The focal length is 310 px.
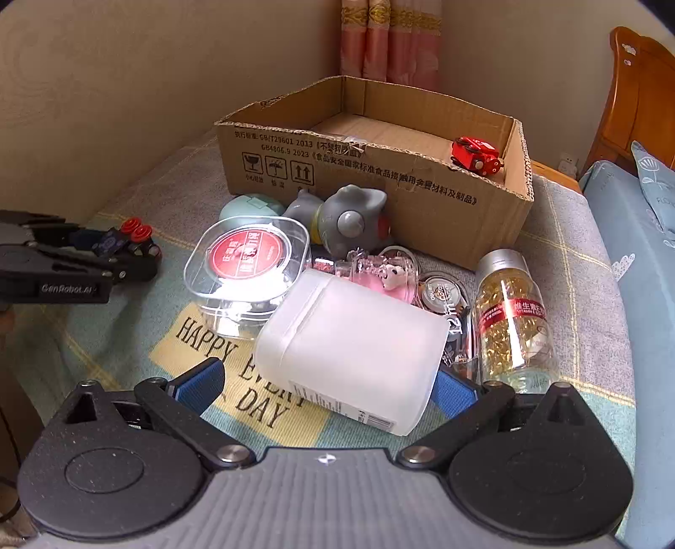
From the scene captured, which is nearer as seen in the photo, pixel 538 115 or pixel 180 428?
pixel 180 428

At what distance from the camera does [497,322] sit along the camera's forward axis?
16.0 cm

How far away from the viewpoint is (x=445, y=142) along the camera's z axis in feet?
1.218

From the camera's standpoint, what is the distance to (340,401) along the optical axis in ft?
0.440

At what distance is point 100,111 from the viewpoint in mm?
243

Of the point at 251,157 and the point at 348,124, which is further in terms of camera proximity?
the point at 348,124

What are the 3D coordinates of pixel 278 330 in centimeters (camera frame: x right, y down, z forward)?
(-2.7, 2.6, 14.2)

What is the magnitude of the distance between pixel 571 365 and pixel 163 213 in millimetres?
374

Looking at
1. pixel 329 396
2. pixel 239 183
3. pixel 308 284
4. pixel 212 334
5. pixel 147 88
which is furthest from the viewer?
pixel 147 88

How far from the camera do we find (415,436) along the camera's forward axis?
0.147m

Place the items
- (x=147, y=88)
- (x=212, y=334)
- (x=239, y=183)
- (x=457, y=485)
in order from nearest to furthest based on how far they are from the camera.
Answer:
(x=457, y=485)
(x=212, y=334)
(x=239, y=183)
(x=147, y=88)

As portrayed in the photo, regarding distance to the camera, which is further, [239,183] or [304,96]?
[304,96]

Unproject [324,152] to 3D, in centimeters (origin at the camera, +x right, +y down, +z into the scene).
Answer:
(-0.9, -8.6, 21.1)

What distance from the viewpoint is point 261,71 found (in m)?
0.476

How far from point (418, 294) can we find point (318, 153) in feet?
0.396

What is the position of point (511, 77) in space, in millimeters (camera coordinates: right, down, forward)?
(718, -816, 957)

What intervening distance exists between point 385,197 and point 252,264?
92 mm

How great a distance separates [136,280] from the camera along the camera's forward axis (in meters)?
0.204

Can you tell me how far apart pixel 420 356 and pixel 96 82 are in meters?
0.400

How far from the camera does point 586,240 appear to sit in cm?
27.2

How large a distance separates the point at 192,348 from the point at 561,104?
147.7cm

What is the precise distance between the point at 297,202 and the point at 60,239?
20.9cm

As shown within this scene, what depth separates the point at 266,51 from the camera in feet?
1.509
